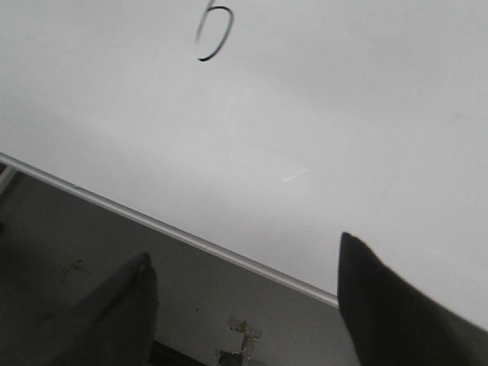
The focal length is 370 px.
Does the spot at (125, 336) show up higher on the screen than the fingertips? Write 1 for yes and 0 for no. 0
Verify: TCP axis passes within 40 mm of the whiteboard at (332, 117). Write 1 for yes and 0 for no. 0
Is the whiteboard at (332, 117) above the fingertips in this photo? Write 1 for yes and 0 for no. 1
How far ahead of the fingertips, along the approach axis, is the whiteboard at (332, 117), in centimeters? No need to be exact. 22 cm
